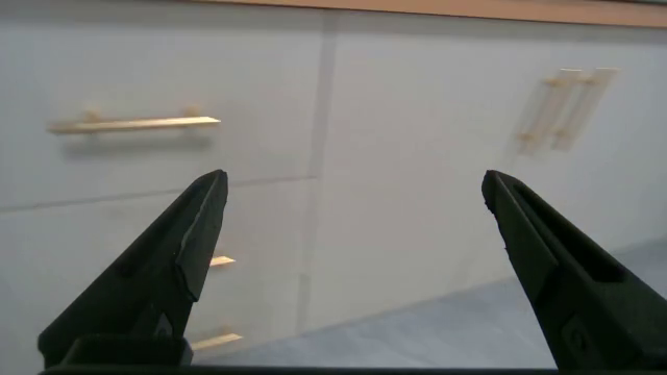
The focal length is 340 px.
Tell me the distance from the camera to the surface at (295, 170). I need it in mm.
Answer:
523 mm
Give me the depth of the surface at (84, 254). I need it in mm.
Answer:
463 mm
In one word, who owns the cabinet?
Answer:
Unknown
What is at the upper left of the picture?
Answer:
It's a horizontal, gold-coloured bar handle on a white drawer front.
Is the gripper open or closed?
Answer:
It's open.
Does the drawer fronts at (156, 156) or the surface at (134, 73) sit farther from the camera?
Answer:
the drawer fronts at (156, 156)
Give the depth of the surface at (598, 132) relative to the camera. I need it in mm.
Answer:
800 mm
